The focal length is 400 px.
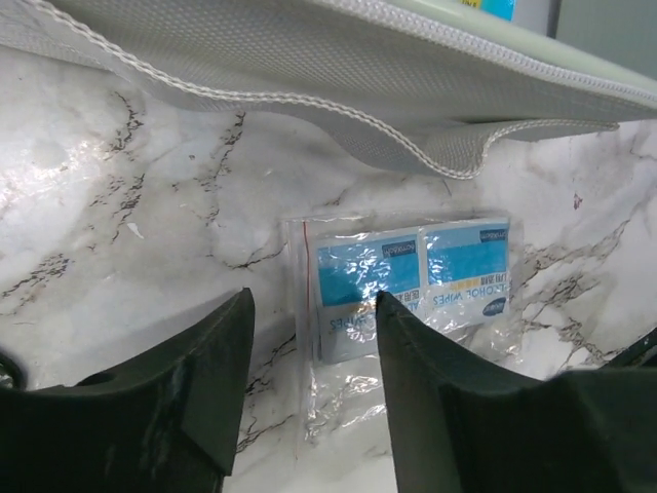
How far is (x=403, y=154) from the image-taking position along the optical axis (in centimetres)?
10.6

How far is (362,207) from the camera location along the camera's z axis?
0.166 meters

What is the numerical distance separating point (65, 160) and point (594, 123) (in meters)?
0.165

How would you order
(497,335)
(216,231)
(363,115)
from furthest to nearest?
1. (497,335)
2. (216,231)
3. (363,115)

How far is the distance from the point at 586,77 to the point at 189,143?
117mm

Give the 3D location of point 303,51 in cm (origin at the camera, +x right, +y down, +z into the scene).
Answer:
(-0.6, -4.3, 8.6)

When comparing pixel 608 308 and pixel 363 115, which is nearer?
pixel 363 115

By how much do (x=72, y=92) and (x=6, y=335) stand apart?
0.078 m

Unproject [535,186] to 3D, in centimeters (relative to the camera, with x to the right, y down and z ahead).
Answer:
(10.4, -3.3, 20.3)

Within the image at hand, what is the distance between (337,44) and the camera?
8.3 centimetres

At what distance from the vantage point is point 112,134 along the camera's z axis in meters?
0.128

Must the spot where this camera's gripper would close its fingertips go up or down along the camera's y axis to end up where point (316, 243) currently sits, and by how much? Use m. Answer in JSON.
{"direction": "up", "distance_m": 0.022}

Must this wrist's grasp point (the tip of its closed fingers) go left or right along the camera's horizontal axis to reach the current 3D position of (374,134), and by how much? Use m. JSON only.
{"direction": "right", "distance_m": 0.017}

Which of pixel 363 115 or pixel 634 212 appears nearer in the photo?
pixel 363 115

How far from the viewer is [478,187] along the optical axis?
188 millimetres

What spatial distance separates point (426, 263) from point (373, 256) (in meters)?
0.026

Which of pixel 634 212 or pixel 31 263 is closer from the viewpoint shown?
pixel 31 263

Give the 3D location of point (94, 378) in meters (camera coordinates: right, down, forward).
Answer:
(-0.042, 0.023, 0.071)

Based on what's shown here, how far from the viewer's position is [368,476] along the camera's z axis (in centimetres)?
18.8

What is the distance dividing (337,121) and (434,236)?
0.289 feet

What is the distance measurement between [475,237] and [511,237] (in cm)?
3.3

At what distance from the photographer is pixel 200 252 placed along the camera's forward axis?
0.144 metres

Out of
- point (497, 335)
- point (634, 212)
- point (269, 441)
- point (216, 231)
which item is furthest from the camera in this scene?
point (634, 212)

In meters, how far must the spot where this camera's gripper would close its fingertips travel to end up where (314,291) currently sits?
0.010

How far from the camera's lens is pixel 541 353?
223 millimetres

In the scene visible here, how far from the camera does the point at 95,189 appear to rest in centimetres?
12.8

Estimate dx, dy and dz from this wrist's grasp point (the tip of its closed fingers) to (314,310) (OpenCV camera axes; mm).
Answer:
(0, 5, 11)
